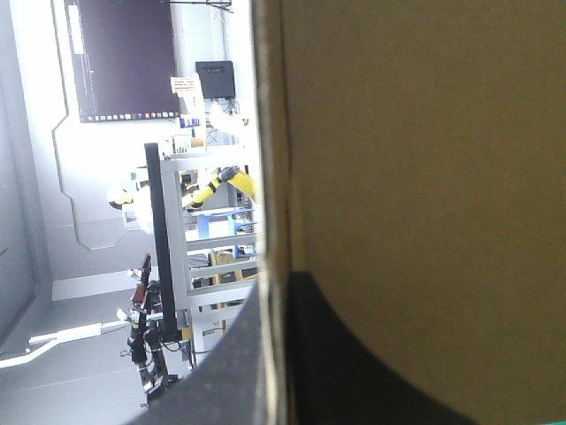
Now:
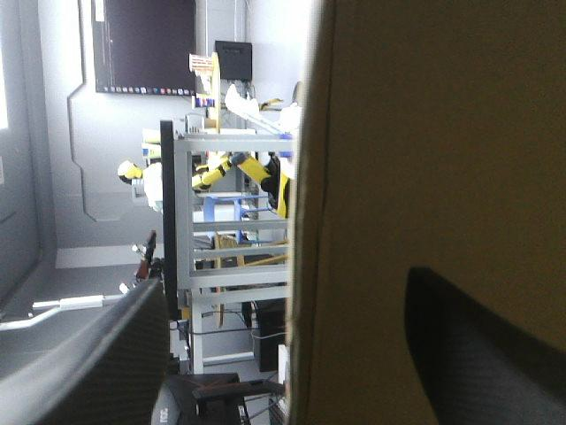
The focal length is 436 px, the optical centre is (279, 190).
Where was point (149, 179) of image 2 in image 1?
[139, 202]
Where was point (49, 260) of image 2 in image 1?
[44, 293]
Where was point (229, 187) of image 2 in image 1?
[222, 203]
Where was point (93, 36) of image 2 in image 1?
[73, 69]
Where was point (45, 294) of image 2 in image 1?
[42, 328]
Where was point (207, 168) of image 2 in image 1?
[197, 186]
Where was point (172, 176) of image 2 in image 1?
[161, 197]
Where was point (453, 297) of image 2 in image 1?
on the gripper
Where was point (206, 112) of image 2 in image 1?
[192, 132]
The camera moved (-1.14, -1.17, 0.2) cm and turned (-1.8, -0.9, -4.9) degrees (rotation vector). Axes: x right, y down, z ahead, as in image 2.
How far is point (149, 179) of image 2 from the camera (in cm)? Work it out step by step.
Same point in image 1: (139, 202)
Lens distortion: small
Without the rotation = (139, 202) rotated by (1.8, 0.9, 4.9) degrees = (147, 177)
Parallax in x = 147 - 149 = -2 px, too small to triangulate
Depth: about 291.7 cm
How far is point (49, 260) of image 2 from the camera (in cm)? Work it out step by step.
Same point in image 1: (44, 293)
Lens distortion: small
Without the rotation = (44, 293) rotated by (1.8, 0.9, 4.9) degrees = (47, 258)
Parallax in x = 47 - 49 = -2 px, too small to triangulate
Depth: about 581.0 cm
